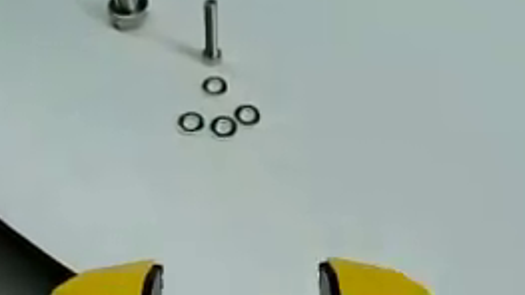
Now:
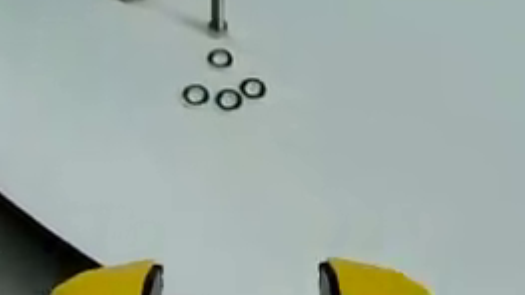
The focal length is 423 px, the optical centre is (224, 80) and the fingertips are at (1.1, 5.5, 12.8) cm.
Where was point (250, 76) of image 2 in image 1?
[244, 103]
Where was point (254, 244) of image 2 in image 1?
[250, 264]
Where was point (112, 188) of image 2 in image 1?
[110, 214]
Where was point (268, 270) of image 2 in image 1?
[265, 287]
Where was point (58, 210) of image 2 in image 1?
[57, 235]
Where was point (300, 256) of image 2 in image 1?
[296, 274]
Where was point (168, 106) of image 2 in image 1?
[163, 134]
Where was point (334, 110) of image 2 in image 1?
[327, 133]
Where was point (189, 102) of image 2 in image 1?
[184, 129]
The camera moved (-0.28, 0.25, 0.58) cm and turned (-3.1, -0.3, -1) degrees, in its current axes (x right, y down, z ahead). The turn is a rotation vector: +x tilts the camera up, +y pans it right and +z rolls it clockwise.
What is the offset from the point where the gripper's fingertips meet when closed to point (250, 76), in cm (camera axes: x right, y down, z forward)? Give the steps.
In image 1: (244, 103)
Lens distortion: small
Corrected for the turn = (244, 103) rotated by (3.1, 0.3, 1) degrees = (246, 80)
Disparity in x = 246 − 250 = -4 px, too small to triangulate
Depth ≈ 31.2 cm
Right of the camera = (x − centre x) × depth ÷ focal length = (250 − 224) × 31.2 ÷ 423 = 1.9 cm
Down from the camera = (y − centre y) × depth ÷ focal length = (76 − 80) × 31.2 ÷ 423 = -0.3 cm
From the fingertips = (right, down, depth) − fingertips = (1.9, -0.3, 31.2) − (1.1, 5.5, 12.8) = (0.8, -5.8, 18.4) cm
Between the fingers? no
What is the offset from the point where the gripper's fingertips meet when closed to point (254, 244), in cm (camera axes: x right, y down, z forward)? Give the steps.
In image 1: (250, 264)
Lens distortion: too large to triangulate
Depth ≈ 23.8 cm
Right of the camera ≈ 1.8 cm
Down from the camera ≈ 9.8 cm
From the fingertips = (right, down, depth) − fingertips = (1.8, 9.8, 23.8) − (1.1, 5.5, 12.8) = (0.7, 4.3, 11.0) cm
Between the fingers? no
